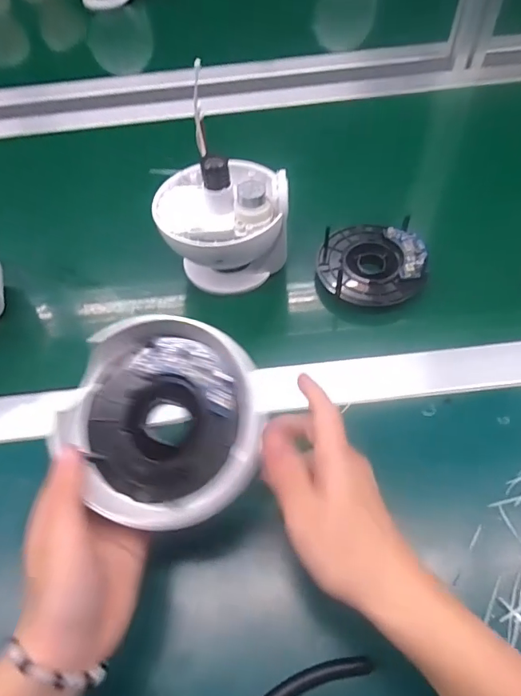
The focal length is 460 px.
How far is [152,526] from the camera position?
0.25 metres

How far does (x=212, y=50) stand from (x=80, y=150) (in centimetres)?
72.1

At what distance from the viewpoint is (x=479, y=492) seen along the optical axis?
333 mm

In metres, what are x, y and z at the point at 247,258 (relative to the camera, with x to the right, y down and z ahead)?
(-0.012, -0.080, 0.416)

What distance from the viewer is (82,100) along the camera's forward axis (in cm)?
90.0

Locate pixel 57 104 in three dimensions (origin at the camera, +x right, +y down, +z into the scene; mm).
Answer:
(-383, -461, 879)

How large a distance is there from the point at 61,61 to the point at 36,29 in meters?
0.09

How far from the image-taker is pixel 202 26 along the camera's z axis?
914mm

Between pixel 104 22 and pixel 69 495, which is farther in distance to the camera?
pixel 104 22

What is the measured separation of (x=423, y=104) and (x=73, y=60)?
940mm

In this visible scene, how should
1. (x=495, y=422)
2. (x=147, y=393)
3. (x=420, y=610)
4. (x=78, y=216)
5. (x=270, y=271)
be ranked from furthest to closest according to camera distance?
(x=78, y=216), (x=270, y=271), (x=495, y=422), (x=147, y=393), (x=420, y=610)

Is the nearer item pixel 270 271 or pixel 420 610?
pixel 420 610

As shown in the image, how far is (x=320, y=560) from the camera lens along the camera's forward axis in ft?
0.73

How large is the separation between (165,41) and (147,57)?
0.05 meters

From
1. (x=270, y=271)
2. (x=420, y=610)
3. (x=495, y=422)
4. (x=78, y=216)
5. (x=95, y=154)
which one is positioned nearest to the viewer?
(x=420, y=610)

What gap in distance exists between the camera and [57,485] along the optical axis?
0.24 metres

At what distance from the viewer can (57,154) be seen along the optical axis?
4.888 feet

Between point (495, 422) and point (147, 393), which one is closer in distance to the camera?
point (147, 393)

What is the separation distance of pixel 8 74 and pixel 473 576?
146.6 cm

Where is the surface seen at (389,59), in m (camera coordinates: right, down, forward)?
(0.183, -0.409, 0.660)

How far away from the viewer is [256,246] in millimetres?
408

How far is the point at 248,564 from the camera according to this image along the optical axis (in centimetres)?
32.6

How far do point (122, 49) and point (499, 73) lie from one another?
27.49 inches
